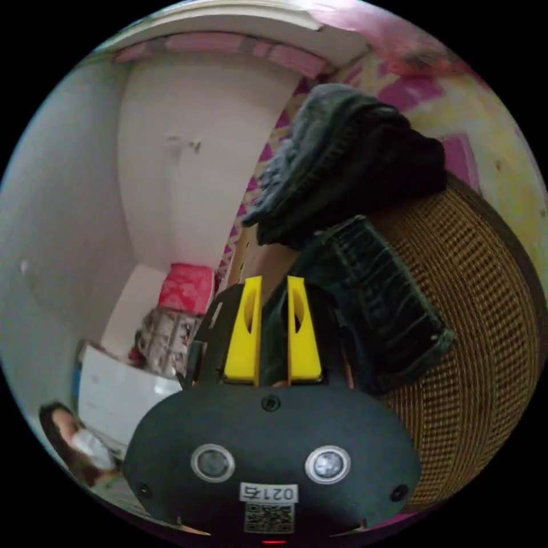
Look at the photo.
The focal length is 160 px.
Q: Ranking the surface at column 173, row 156 and the surface at column 177, row 322 by distance from the camera, which comes out farther?
A: The surface at column 177, row 322.
Q: closer one? the surface at column 157, row 253 / the surface at column 394, row 161
A: The surface at column 394, row 161 is closer.
Q: I'm wondering how far the surface at column 193, row 204 is from the surface at column 177, row 322.
A: Just about 220cm.
Q: Which has the lower depth value, the surface at column 228, row 205 or the surface at column 156, row 258?
A: It's the surface at column 228, row 205.
Q: what is distance of the surface at column 193, row 204 to the camera
A: The surface at column 193, row 204 sits about 194cm away.
